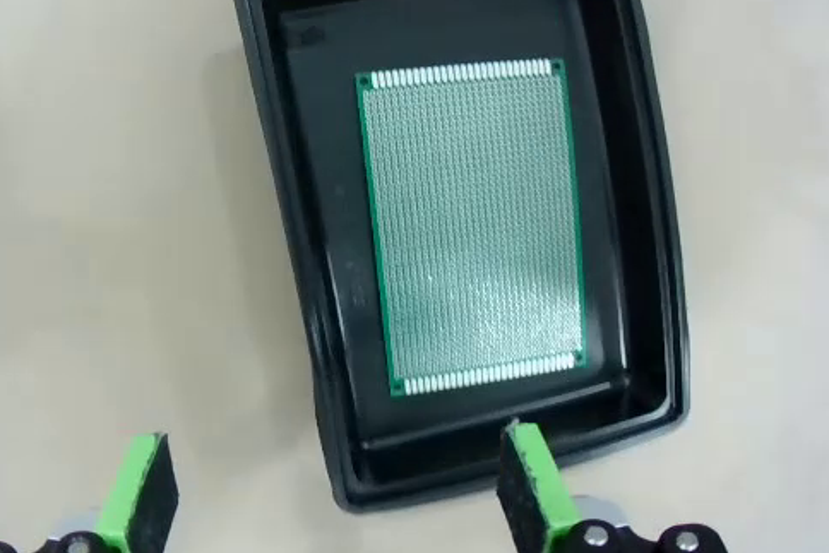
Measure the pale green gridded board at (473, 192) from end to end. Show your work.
Physical size ≈ 12.1 cm
Endpoints: (459, 65), (494, 382)
Size in pixels = √((494 - 459)² + (382 - 65)²) = 319 px
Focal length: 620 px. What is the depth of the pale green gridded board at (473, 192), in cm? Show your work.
Depth = focal length × physical size / size in pixels = 620 × 12.1 / 319 = 23.5 cm
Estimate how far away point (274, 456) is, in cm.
23.4
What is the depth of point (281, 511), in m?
0.24
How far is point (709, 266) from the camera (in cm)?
23.0
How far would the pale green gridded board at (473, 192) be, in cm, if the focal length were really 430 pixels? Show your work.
Depth = focal length × physical size / size in pixels = 430 × 12.1 / 319 = 16.3 cm
